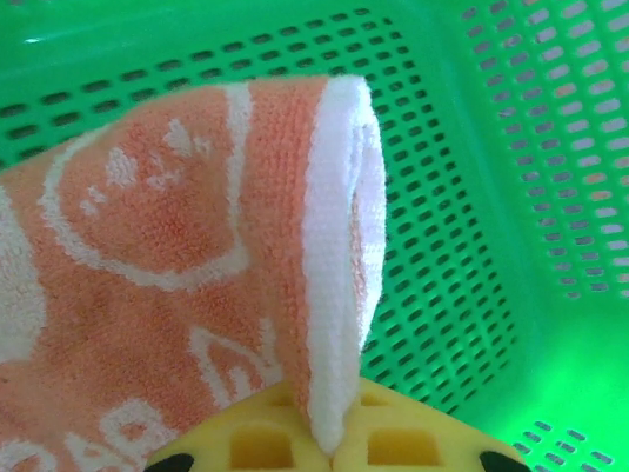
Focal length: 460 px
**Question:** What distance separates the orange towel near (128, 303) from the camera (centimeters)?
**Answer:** 12.2 cm

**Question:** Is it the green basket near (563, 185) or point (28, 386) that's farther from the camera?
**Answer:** The green basket near (563, 185)

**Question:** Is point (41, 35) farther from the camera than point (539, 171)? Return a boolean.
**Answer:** False

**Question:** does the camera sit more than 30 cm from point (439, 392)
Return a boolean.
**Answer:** False

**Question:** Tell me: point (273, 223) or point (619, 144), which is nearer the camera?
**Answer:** Point (273, 223)

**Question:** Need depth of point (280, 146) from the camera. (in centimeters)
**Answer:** 7.1 cm

